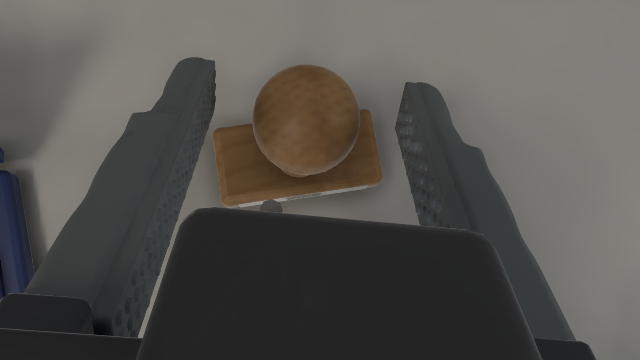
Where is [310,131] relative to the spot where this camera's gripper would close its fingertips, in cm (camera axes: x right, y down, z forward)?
(0.1, 1.4, -2.6)

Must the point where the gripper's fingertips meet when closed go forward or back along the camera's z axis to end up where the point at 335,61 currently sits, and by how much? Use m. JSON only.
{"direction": "forward", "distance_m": 0.057}

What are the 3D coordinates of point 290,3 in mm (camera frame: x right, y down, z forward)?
(-13, -76, 227)

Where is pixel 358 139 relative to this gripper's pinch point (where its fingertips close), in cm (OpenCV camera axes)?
(1.8, 1.1, 3.4)

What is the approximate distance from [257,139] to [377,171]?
0.064 meters

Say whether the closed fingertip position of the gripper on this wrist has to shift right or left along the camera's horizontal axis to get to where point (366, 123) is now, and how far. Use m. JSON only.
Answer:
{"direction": "right", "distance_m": 0.021}

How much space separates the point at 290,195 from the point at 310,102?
6.5 cm

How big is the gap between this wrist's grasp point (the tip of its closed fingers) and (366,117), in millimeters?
42

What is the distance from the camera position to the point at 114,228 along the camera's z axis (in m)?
0.092

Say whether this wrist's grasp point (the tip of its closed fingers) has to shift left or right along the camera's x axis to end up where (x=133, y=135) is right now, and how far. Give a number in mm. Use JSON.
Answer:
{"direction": "left", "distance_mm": 38}

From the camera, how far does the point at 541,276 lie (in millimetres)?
96

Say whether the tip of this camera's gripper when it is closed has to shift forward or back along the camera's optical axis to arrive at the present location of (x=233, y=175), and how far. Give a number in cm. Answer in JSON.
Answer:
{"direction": "forward", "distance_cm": 2.8}

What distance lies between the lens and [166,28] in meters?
0.220

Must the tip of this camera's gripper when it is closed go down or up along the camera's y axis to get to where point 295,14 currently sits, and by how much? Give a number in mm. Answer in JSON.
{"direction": "up", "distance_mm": 44}

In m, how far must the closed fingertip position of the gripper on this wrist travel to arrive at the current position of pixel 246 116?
0.056

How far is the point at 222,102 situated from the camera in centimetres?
21.6

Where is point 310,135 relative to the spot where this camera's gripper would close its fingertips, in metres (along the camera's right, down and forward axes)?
(0.001, 0.015, -0.026)

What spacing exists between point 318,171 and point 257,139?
2.0cm

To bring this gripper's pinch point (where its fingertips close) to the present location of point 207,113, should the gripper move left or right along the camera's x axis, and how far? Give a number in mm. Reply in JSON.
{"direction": "left", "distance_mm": 28}

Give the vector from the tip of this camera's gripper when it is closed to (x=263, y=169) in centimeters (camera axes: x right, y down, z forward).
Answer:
(-1.7, 2.3, 2.9)
